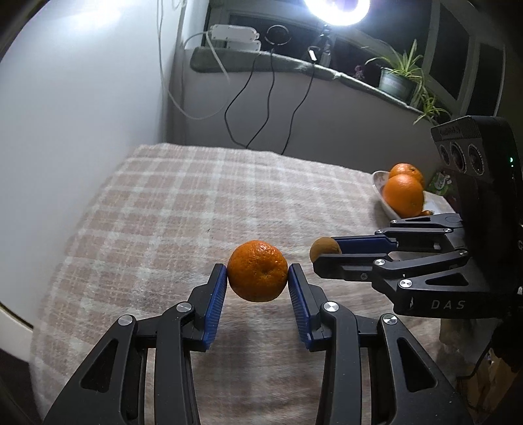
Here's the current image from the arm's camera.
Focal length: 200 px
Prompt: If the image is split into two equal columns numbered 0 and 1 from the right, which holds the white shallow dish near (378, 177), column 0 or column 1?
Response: column 0

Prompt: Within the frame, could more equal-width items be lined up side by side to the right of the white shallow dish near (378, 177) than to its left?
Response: no

